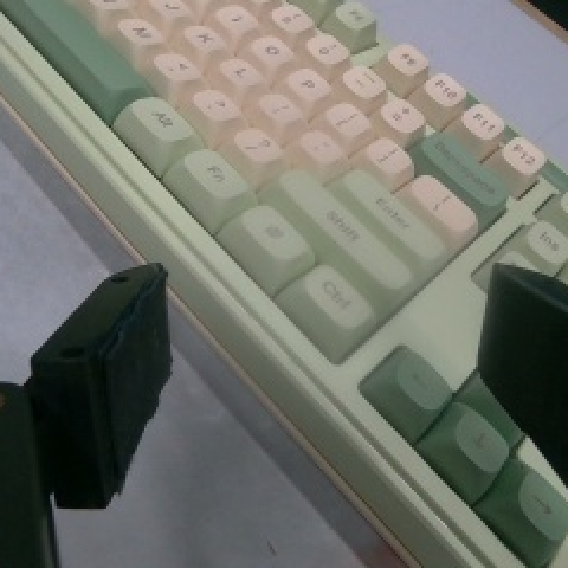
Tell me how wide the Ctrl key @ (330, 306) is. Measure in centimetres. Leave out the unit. 2.2
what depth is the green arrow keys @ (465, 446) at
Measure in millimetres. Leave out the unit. 118
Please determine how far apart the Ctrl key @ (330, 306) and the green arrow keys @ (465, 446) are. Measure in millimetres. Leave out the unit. 45
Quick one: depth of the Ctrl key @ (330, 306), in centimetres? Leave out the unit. 12.9
